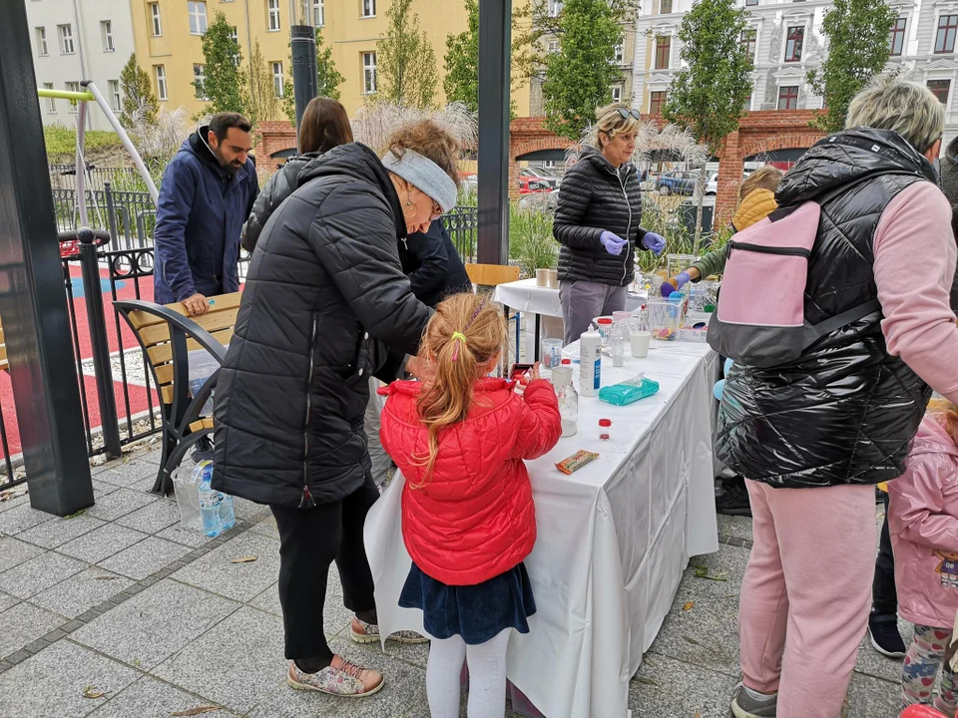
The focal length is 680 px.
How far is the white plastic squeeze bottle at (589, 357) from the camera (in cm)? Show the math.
Edges: (590, 326), (590, 396)
Real span ≈ 24.4 cm
Span in the image = 396 - 326 = 70 px
Depth = focal length × real span / span in the image = 680 × 24.4 / 70 = 237.0 cm
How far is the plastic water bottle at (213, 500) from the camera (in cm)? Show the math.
Edges: (210, 461), (219, 536)
Real span ≈ 33.8 cm
Span in the image = √((219 - 210)² + (536 - 461)²) = 76 px
Depth = focal length × real span / span in the image = 680 × 33.8 / 76 = 302.4 cm
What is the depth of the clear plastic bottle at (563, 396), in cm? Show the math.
Edges: (560, 364), (573, 435)
Real span ≈ 22.3 cm
Span in the image = √((573 - 560)² + (435 - 364)²) = 72 px
Depth = focal length × real span / span in the image = 680 × 22.3 / 72 = 210.6 cm
